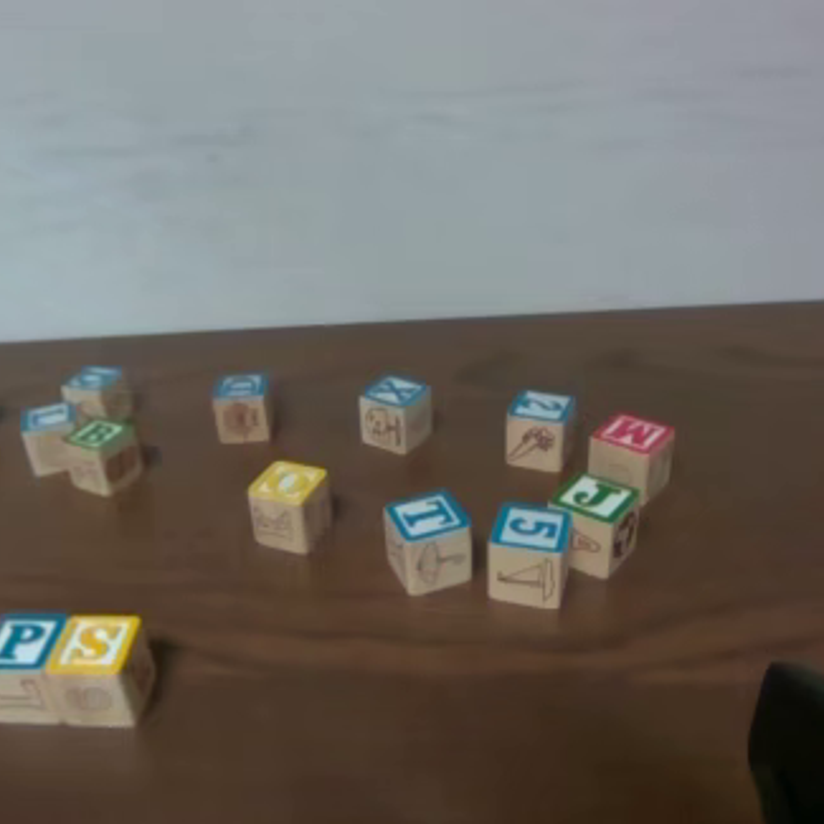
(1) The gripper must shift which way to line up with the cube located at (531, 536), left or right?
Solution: right
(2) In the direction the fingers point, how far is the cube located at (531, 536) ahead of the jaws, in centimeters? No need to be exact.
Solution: 22
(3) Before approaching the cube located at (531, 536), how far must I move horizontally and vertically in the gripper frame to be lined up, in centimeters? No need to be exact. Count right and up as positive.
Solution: 9, -10
